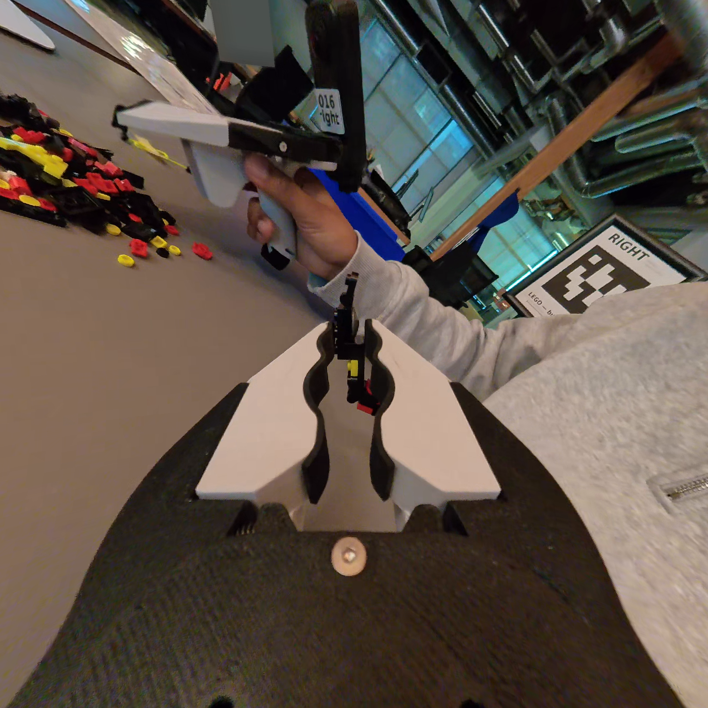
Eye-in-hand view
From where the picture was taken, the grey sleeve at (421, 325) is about 13.9 inches away.
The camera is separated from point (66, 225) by 6.8 inches.
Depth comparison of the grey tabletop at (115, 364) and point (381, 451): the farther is the grey tabletop at (115, 364).
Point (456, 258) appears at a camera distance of 99.0 inches.
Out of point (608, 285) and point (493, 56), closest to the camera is point (608, 285).
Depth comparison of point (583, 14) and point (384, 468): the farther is point (583, 14).
